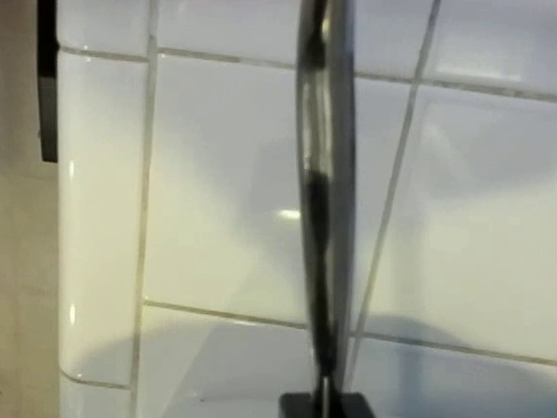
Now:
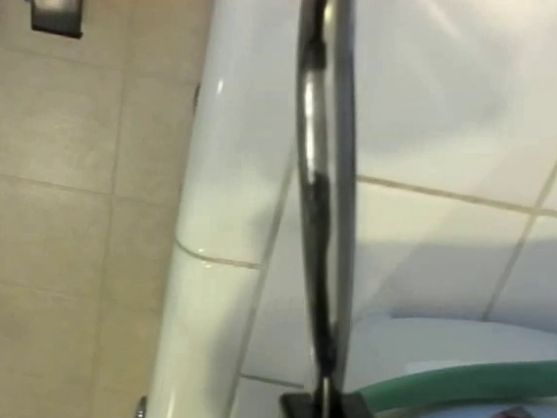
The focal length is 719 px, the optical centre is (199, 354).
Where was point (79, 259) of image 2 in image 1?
hidden
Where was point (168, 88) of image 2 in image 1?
hidden
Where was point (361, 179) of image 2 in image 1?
[200, 310]
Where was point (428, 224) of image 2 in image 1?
[267, 346]
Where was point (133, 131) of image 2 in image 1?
hidden
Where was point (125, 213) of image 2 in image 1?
hidden
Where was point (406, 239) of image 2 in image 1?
[251, 360]
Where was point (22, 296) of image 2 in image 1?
[49, 399]
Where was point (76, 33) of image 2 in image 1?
hidden
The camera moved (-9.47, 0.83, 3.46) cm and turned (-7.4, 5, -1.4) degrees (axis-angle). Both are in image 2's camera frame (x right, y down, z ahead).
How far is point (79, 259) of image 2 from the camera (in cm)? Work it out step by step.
In image 1: hidden, so can't triangulate
Depth ≈ 143.5 cm
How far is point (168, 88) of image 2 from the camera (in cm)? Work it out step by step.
In image 1: hidden, so can't triangulate
Depth ≈ 121.8 cm
